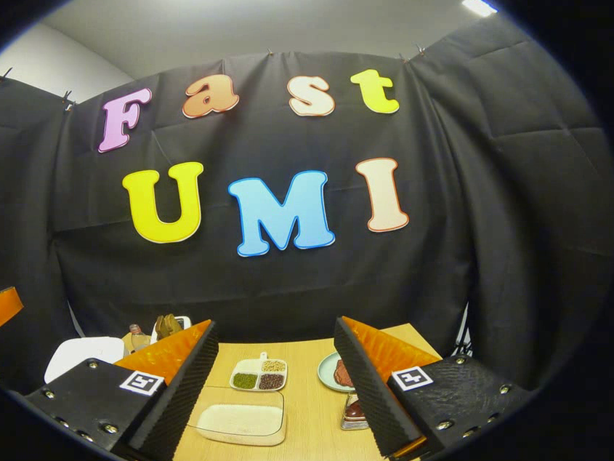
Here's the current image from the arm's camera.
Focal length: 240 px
[request] What's the spatial distance between the pale plate at (328,371) and point (152,305) in inches?
[reply] 26.8 inches
[request] Could you estimate how far point (152,305) is from the camera in inches?
[reply] 28.0 inches
[request] Please determine how far apart point (274,246) and point (263,371) are. (in inches)
[reply] 18.3 inches
